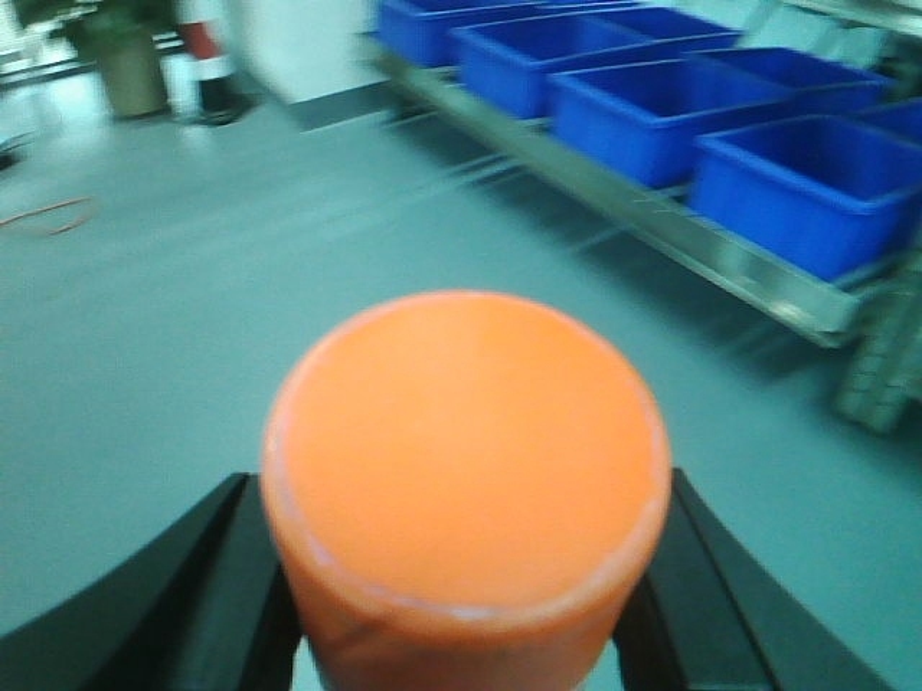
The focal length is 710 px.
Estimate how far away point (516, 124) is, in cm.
181.4
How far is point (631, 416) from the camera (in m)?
0.098
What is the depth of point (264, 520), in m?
0.111
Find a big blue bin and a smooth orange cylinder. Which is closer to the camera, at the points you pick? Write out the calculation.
Big blue bin: at (636, 118), depth ≈ 150.4 cm
Smooth orange cylinder: at (466, 461), depth ≈ 9.2 cm
Comparison: 9.2 < 150.4
Closer: smooth orange cylinder
